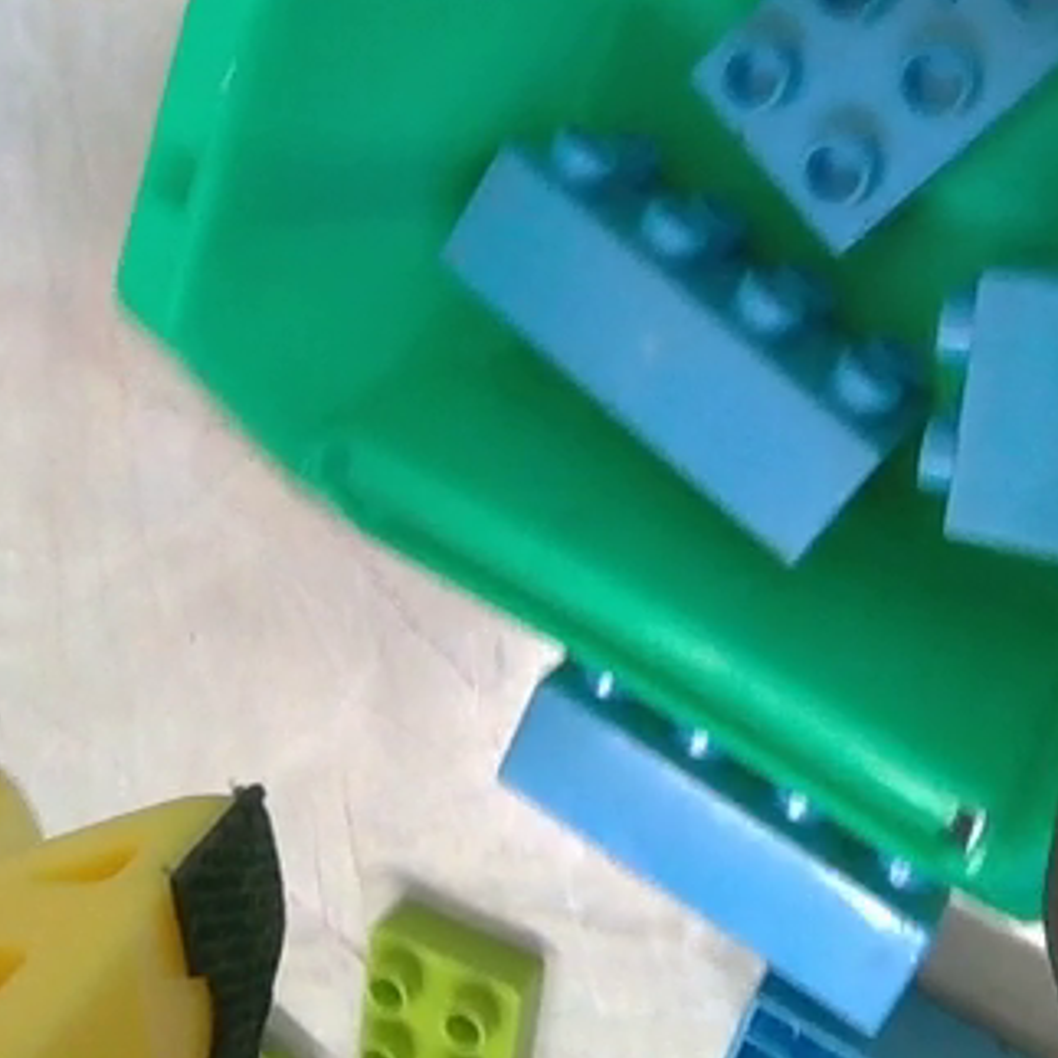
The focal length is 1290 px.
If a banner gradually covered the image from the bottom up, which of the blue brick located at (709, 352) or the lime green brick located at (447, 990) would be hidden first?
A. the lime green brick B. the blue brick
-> A
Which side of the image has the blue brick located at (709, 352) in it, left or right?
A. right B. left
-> A
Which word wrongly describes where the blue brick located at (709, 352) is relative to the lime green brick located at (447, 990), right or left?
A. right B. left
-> B
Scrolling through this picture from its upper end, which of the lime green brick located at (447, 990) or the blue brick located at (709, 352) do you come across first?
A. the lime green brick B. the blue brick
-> B
